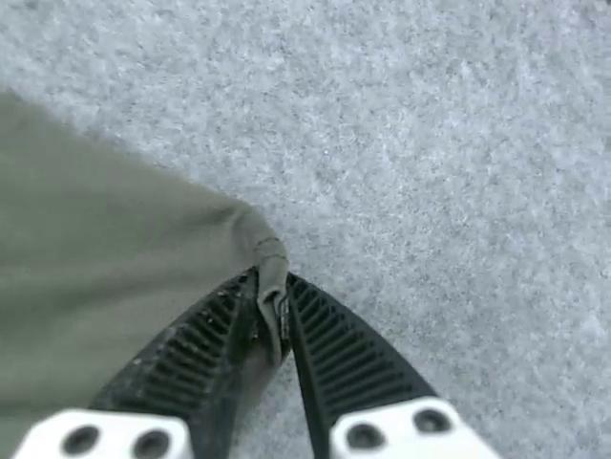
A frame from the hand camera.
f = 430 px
From where this photo was taken, how far away is point <179, 30> in centimeters?

about 16.5 cm

Identify whichever of point <413, 384> and point <126, 104> lies farther from the camera.

point <126, 104>

What depth would a depth sensor at the camera report for point <367, 231> in centimeters?

about 18.3 cm

What's the depth of the olive shirt at <95, 240> in this frame in centimeters?

about 14.9 cm

What distance is point <108, 109> from the camera at in centimeters?

about 15.9 cm

Looking at this photo, what's the depth of point <136, 246> in centimeters?

about 15.1 cm

What's the range from the camera to point <55, 382> in centimeters?

about 14.5 cm

